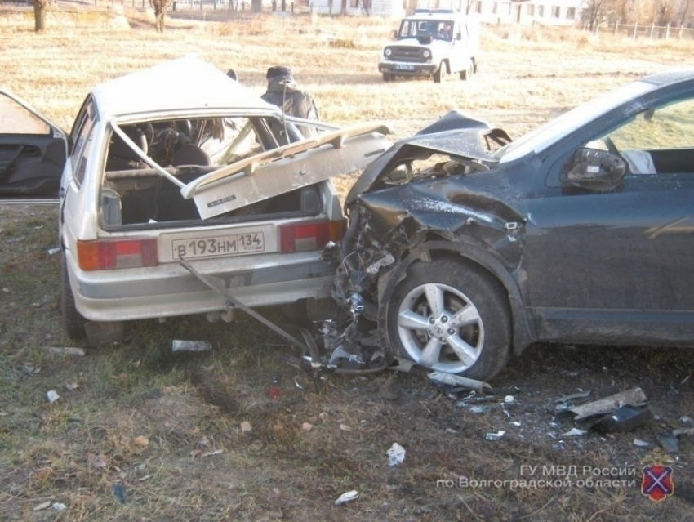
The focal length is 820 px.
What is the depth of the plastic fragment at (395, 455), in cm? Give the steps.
Edges: (395, 442), (395, 466)
Real size ≈ 11.1 cm
Apparent size = 466 - 442 = 24 px
Depth = focal length * real size / apparent size = 820 * 11.1 / 24 = 379.2 cm
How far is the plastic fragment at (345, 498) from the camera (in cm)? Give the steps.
Edges: (334, 502), (358, 492)
Real size ≈ 11.4 cm
Apparent size = sqrt((358 - 334)^2 + (502 - 492)^2) = 26 px
Depth = focal length * real size / apparent size = 820 * 11.4 / 26 = 359.5 cm
